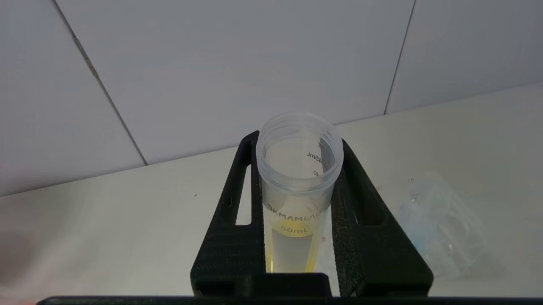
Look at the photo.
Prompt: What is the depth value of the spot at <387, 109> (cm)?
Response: Close to 46.9 cm.

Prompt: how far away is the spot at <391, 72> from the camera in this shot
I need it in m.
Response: Somewhere near 0.416 m.

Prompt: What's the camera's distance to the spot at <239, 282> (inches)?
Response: It's 2.5 in away.

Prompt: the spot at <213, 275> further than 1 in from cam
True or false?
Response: True

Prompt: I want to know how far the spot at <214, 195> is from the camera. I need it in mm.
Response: I'd estimate 380 mm.

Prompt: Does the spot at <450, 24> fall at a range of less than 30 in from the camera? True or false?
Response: True

